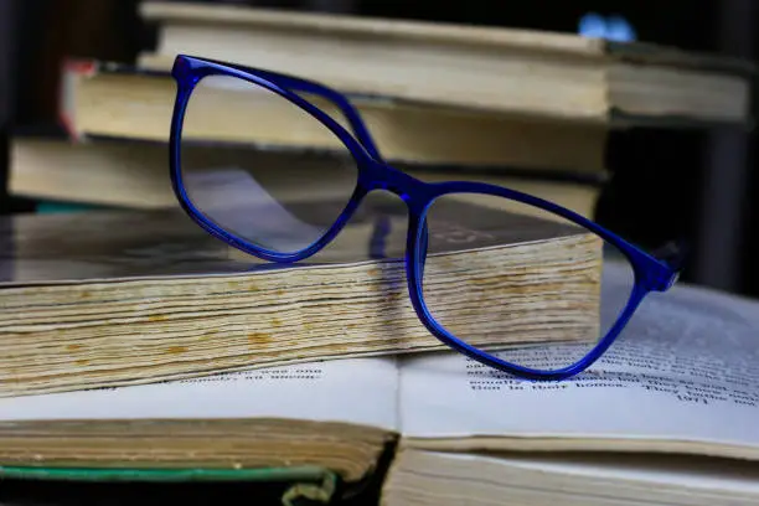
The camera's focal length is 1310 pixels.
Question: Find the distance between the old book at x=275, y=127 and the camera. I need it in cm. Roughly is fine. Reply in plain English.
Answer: In camera coordinates, the old book at x=275, y=127 has a depth of 44 centimeters.

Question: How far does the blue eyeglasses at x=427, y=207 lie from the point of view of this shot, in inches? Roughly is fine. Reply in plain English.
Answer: The camera sees the blue eyeglasses at x=427, y=207 at a depth of 14 inches.

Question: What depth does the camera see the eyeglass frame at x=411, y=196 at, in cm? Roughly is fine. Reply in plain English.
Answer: The distance from the camera to the eyeglass frame at x=411, y=196 is 34 centimeters.

